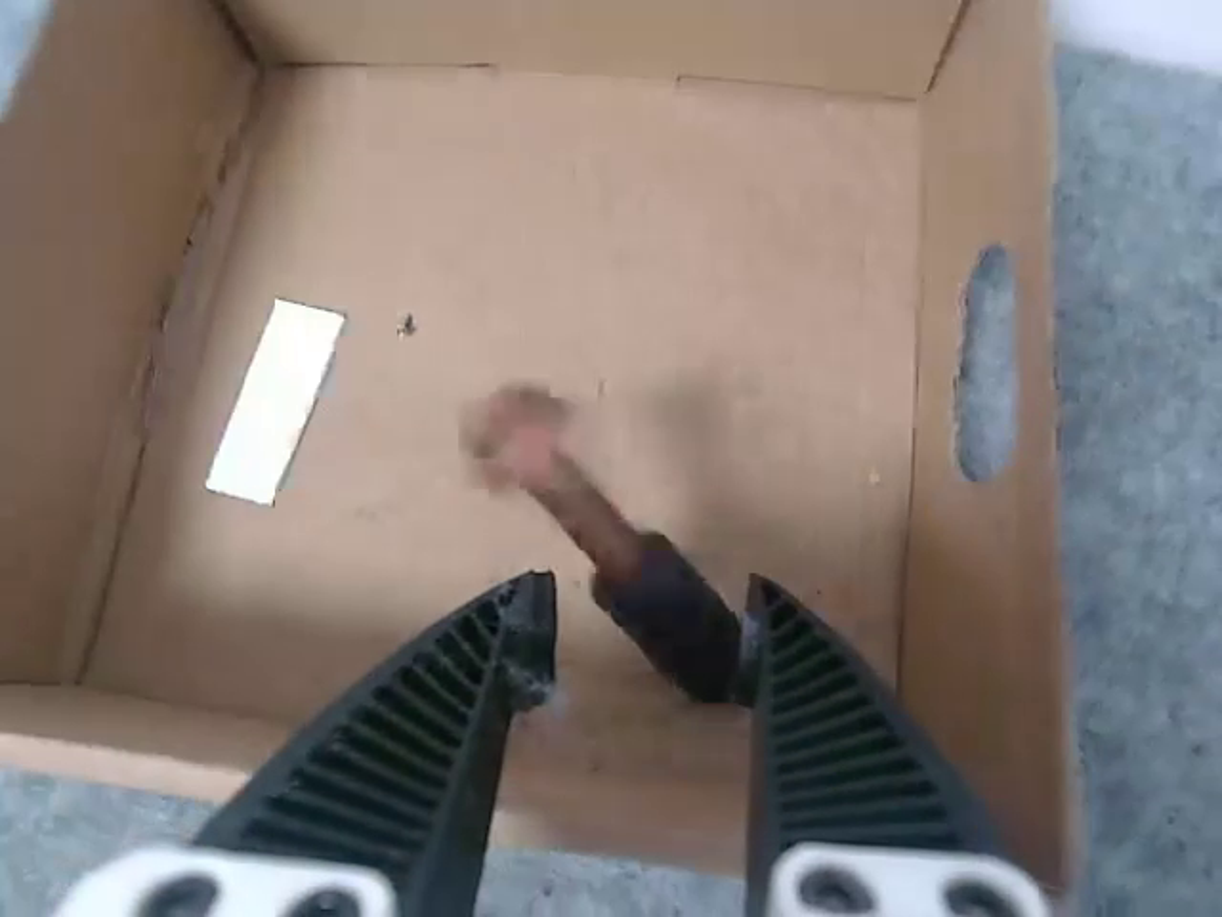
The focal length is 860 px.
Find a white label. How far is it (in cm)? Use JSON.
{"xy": [277, 400], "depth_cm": 20.9}
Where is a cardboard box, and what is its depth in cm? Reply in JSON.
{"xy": [984, 575], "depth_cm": 15.0}
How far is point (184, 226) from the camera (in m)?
0.22
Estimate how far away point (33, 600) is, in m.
0.18
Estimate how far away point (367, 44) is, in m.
0.23
